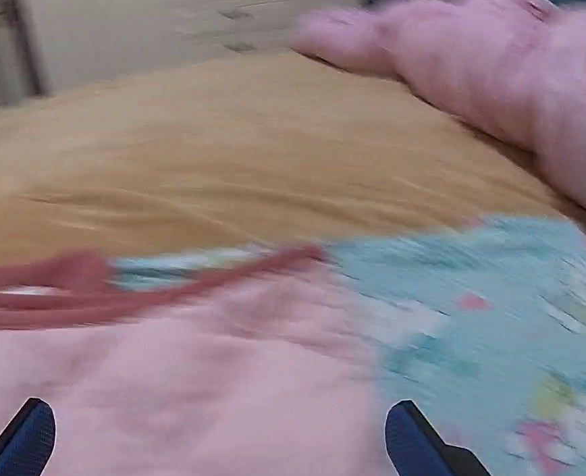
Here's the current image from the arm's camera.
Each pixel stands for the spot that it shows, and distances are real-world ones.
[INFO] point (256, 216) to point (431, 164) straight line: 27 centimetres
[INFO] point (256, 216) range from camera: 44 centimetres
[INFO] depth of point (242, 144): 64 centimetres
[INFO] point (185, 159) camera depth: 60 centimetres
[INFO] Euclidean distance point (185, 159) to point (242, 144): 9 centimetres
